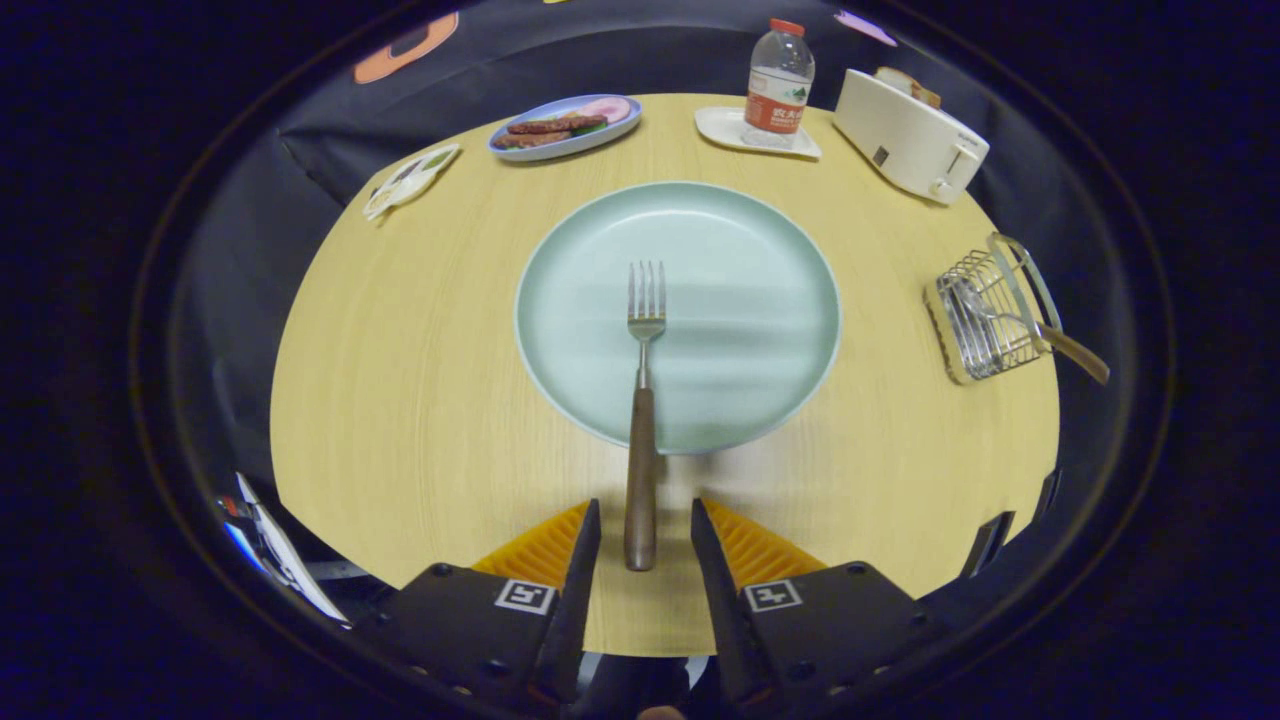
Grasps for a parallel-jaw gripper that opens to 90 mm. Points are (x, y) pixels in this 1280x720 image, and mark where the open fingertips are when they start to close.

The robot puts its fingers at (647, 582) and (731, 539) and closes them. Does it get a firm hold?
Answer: No

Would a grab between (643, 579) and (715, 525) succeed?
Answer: No

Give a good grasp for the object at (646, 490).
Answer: [[611, 472], [679, 473]]

